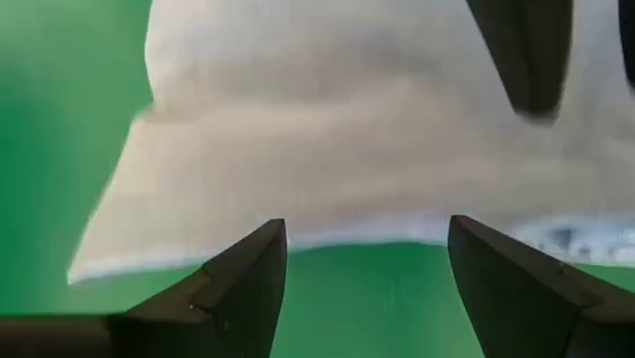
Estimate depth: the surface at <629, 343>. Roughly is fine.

0.05 m

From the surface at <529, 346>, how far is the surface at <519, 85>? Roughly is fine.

0.05 m

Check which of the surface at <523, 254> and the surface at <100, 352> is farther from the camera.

the surface at <523, 254>

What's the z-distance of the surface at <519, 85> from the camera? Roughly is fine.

0.08 m

